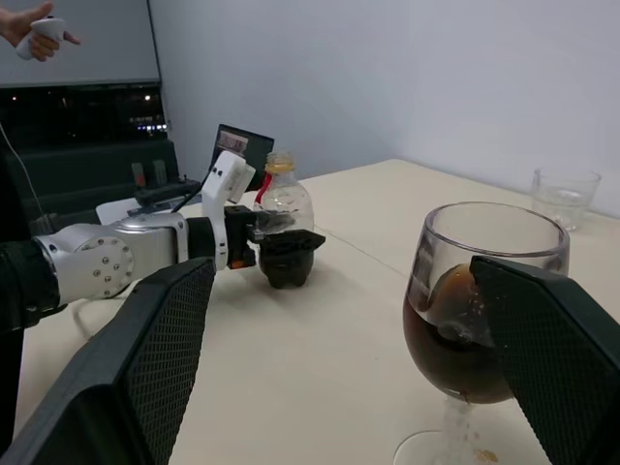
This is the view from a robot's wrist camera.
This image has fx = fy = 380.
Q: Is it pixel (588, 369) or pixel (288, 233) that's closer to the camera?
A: Going with pixel (588, 369).
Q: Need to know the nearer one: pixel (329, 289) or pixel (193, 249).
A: I'd say pixel (193, 249).
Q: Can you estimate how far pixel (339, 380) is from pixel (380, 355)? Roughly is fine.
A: Roughly 0.05 m in a straight line.
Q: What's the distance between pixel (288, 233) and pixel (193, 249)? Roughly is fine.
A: My estimate is 0.10 m.
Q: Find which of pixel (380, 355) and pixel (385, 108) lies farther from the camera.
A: Pixel (385, 108) is further.
